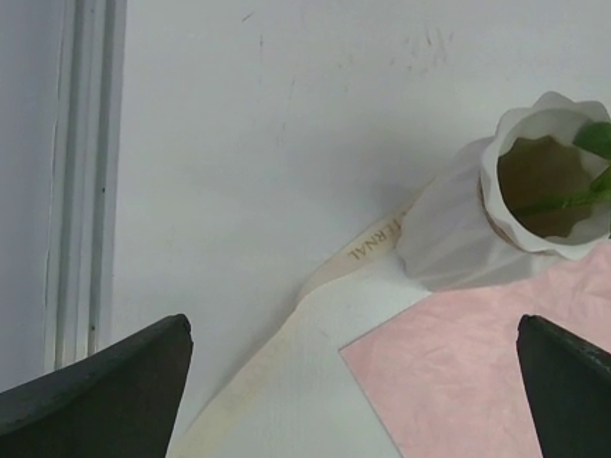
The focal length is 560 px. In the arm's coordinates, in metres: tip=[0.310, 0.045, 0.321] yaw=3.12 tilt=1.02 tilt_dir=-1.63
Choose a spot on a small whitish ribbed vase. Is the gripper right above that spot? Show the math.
Small whitish ribbed vase: at (463, 241)
Where the gripper would land: (331, 336)
Gap right in the image ≈ 0.062 m
Gap up in the image ≈ 0.046 m
Image right, in the arm's axes = (cos(yaw), sin(yaw)) = (cos(3.12), sin(3.12)) = (-1.000, 0.022)
Image up, in the arm's axes = (-sin(yaw), cos(yaw)) = (-0.022, -1.000)
Move = gap right × image right + gap up × image up = 0.062 × (-1.000, 0.022) + 0.046 × (-0.022, -1.000) = (-0.063, -0.045) m
Goal = tip + move = (0.310, 0.045) + (-0.063, -0.045) = (0.247, 0.000) m
Length of the move = √((-0.063)² + (-0.045)²) = 0.077 m
Lined up (within 0.02 m)? 0.077 ≥ 0.02, so no
